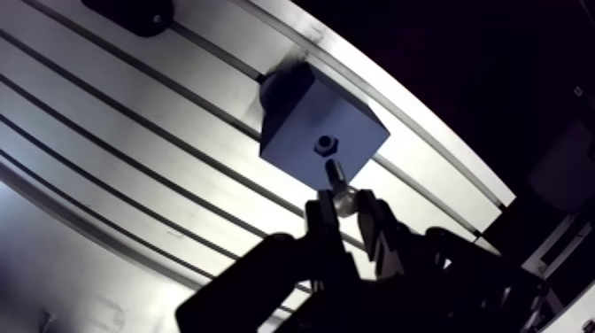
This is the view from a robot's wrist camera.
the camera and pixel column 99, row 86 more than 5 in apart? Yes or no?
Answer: yes
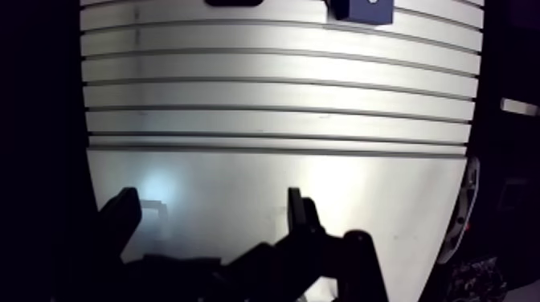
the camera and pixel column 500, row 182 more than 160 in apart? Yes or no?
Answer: no
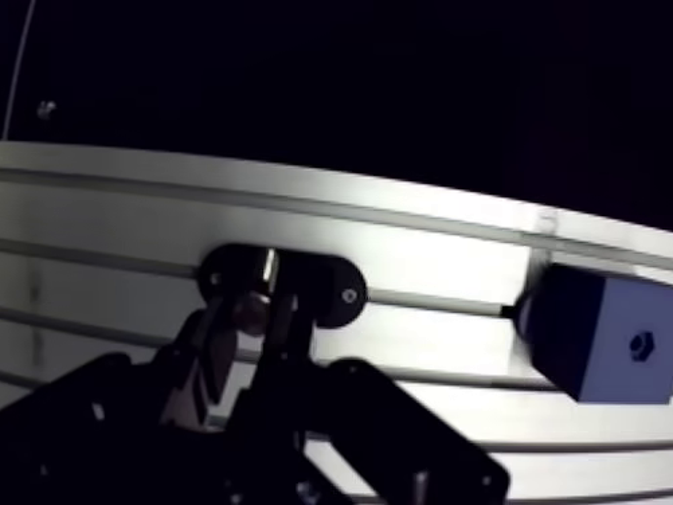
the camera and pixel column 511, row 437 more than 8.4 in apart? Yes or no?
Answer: yes
